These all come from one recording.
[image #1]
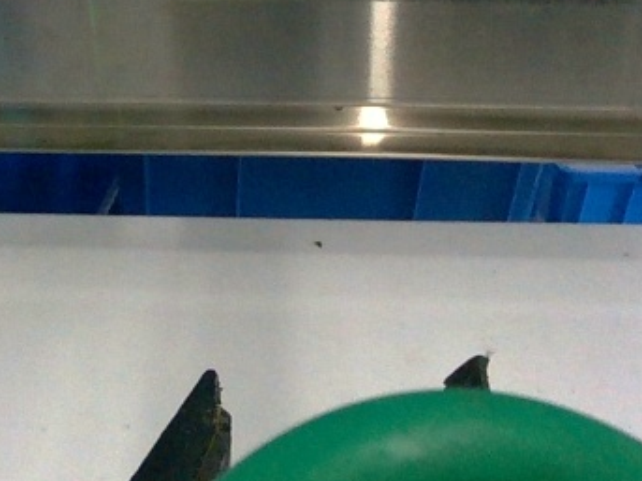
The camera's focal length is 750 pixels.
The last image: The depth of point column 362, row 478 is 2.7 inches.
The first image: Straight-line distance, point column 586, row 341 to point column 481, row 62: 6.7 inches.
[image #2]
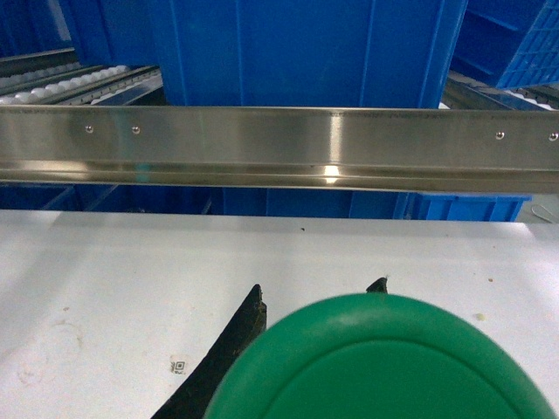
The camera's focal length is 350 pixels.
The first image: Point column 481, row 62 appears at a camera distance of 15.6 inches.
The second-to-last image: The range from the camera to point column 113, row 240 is 19.1 inches.
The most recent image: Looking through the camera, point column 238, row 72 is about 14.9 inches away.
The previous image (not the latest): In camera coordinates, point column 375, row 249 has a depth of 19.1 inches.
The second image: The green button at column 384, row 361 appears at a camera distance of 2.6 inches.
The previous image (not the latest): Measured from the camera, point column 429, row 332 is 17.2 inches away.
